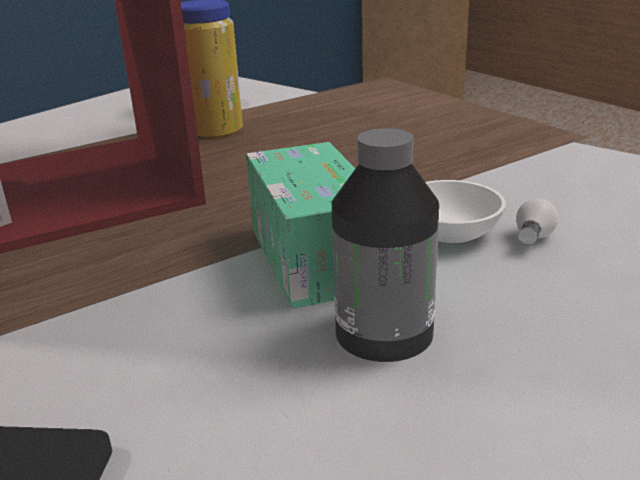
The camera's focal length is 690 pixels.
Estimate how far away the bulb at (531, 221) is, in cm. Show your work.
Actual size ~ 2.9 cm
Opposite edges: (516, 221), (557, 221)
Apparent size = 557 - 516 = 41 px
Distance = focal length * actual size / apparent size = 690 * 2.9 / 41 = 48.8 cm
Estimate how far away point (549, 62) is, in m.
3.85
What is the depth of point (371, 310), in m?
0.39
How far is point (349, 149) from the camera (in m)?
0.72
